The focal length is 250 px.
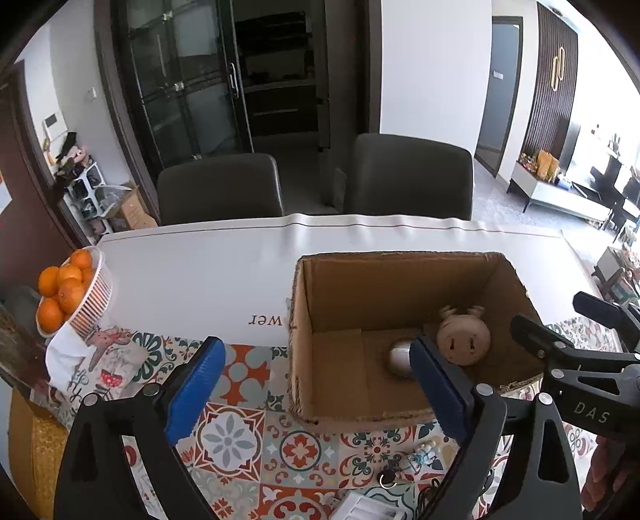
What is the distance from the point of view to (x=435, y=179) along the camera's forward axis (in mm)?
602

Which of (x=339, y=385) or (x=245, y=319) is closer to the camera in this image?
(x=339, y=385)

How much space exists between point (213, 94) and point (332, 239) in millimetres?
1232

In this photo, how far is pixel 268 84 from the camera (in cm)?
229.0

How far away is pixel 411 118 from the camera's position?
101.7cm

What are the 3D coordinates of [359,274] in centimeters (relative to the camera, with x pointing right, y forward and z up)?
(4.1, 24.1, -0.2)

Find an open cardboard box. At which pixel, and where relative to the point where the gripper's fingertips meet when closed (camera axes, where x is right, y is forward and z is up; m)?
(400, 256), offset (0.080, 0.096, 0.050)

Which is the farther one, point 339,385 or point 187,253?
point 187,253

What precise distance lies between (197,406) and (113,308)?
0.49m

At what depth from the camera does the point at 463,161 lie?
1.853 feet

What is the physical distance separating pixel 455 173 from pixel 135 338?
859 mm

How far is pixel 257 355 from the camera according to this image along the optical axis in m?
0.33

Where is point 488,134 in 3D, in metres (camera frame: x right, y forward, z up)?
(2.444, 2.473, 1.967)

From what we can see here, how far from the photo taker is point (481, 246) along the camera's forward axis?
1.462 ft

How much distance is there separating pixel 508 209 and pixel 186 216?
2554 mm

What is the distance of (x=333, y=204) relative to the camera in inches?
68.31

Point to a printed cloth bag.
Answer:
(104, 360)

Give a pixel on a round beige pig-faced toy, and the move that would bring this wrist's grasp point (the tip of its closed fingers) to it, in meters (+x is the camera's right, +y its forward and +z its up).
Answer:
[464, 340], offset (0.178, 0.120, -0.048)

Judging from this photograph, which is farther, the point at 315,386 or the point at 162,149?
the point at 162,149

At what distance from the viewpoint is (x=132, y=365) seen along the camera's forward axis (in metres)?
0.28
